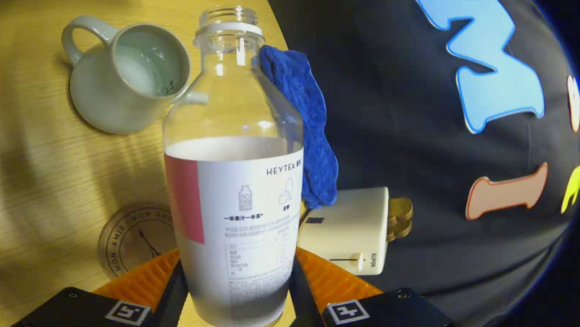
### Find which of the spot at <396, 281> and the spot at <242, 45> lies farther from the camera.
The spot at <396, 281>

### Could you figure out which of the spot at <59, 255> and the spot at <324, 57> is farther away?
The spot at <324, 57>

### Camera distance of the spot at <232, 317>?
About 4 inches

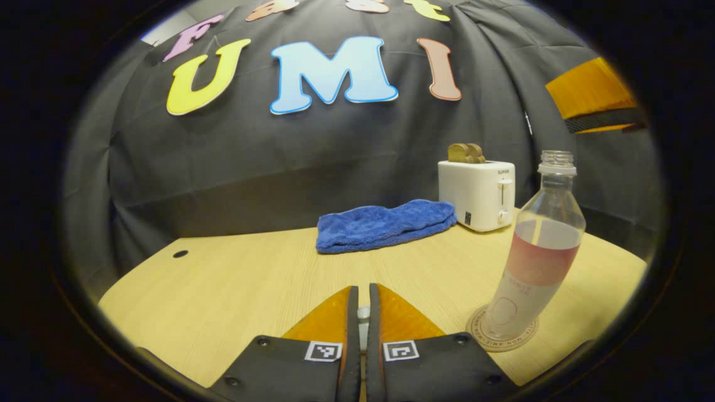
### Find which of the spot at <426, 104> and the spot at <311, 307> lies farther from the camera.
The spot at <426, 104>

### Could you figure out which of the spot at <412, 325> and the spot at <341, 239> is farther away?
The spot at <341, 239>

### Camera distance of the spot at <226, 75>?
About 17 inches

